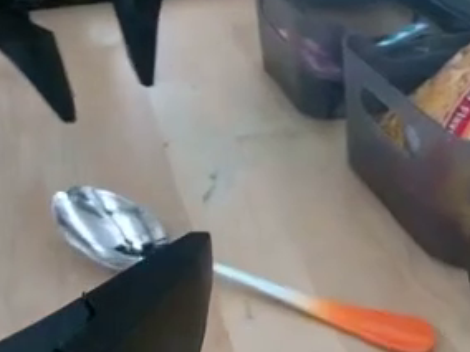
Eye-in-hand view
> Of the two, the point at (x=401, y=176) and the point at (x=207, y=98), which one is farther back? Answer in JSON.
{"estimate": "point at (x=207, y=98)"}
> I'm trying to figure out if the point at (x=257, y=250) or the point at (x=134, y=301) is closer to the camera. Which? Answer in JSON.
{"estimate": "point at (x=134, y=301)"}
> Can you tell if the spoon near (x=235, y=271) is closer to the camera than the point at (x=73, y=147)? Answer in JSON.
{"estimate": true}
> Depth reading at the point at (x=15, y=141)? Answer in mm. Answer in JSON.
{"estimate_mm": 388}
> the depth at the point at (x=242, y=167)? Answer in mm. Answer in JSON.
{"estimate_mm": 350}
